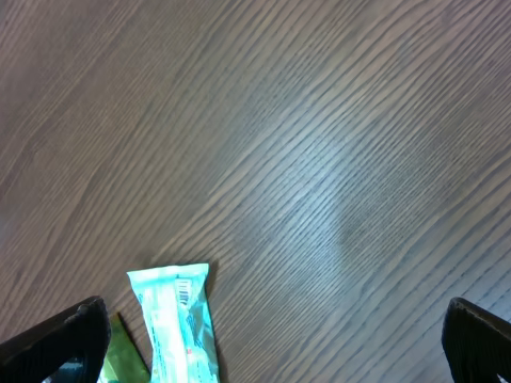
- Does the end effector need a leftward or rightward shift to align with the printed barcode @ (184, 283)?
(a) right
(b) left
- (b)
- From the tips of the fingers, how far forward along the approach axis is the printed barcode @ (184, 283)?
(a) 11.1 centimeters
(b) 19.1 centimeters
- (b)
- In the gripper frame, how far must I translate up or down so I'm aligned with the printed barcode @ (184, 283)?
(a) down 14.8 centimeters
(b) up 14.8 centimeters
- (a)
